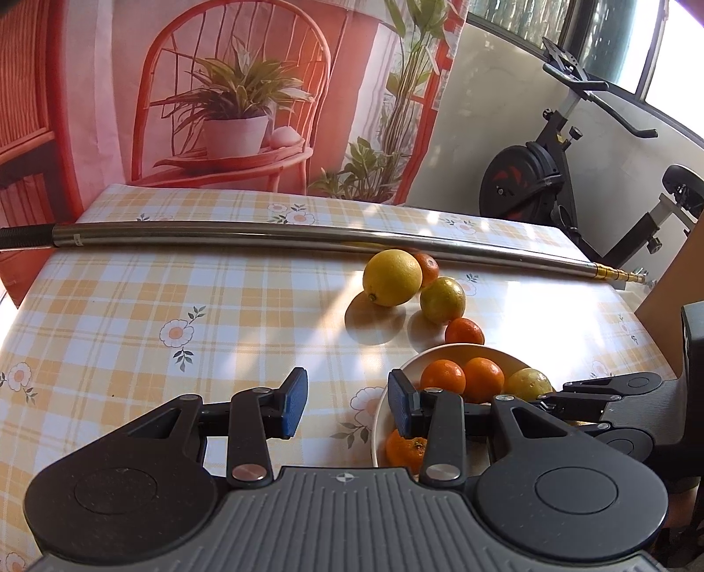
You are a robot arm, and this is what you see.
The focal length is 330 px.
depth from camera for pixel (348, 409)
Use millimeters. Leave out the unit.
239
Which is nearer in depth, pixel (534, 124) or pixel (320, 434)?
pixel (320, 434)
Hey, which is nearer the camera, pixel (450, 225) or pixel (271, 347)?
pixel (271, 347)
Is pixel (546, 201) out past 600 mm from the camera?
yes
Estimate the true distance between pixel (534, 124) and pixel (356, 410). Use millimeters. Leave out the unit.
1678
